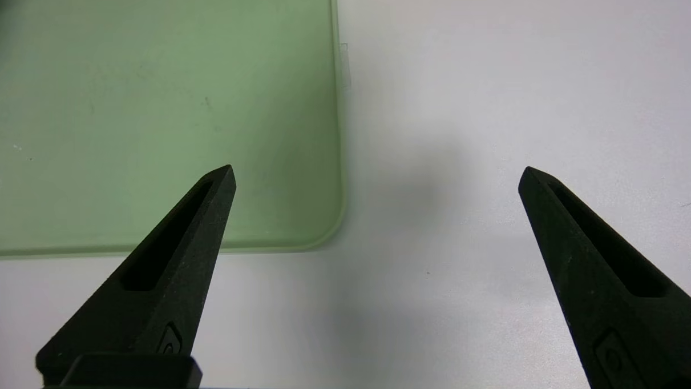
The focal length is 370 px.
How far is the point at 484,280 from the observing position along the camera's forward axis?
0.747 ft

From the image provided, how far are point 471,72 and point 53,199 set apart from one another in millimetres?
352

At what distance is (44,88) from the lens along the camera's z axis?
1.063 feet

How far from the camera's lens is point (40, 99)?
32.5 cm

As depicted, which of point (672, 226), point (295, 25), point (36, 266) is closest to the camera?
point (672, 226)

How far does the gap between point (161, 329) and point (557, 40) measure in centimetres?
25.4

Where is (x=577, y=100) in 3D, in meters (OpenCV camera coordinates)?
(0.138, -0.056, 0.219)

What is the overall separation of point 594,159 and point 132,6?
36.0 cm

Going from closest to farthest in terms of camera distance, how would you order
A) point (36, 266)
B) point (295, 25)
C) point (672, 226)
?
point (672, 226) → point (295, 25) → point (36, 266)

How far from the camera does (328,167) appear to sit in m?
0.254

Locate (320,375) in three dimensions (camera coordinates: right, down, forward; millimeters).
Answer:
(-17, 124, 252)

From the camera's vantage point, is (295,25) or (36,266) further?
(36,266)

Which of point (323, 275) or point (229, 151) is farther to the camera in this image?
point (229, 151)

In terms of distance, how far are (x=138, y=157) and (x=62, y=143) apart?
0.083 metres

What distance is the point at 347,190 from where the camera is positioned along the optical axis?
0.825 feet

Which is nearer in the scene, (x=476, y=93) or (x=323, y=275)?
(x=476, y=93)

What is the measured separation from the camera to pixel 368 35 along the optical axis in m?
0.253

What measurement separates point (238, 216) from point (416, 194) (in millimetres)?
129

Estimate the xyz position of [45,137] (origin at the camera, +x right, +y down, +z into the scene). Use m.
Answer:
(-0.264, -0.050, 0.321)

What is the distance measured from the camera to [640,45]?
0.696 feet

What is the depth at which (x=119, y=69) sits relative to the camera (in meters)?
0.304

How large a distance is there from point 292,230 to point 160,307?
0.633ft

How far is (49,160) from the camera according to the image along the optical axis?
319 mm
